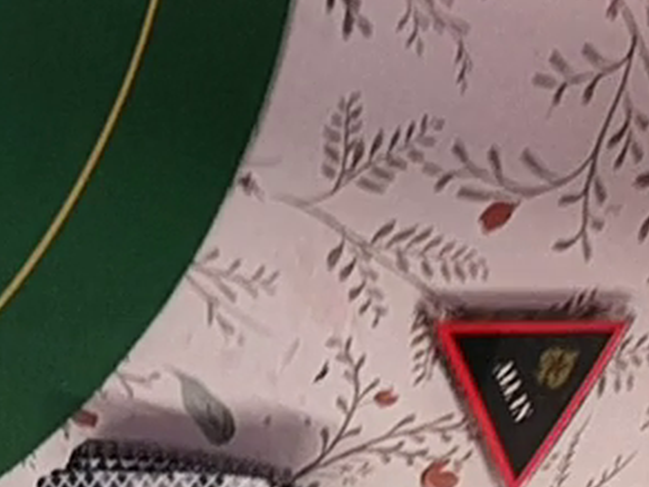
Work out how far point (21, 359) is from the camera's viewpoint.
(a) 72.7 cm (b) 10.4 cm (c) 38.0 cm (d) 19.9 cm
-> d
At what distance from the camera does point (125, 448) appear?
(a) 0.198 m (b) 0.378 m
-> a
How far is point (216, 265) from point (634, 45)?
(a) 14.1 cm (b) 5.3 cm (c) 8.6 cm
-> a
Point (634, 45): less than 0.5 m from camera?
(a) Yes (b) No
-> a
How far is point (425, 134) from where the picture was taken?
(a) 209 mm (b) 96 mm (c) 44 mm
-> a
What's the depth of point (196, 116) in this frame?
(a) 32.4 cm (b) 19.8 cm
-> b
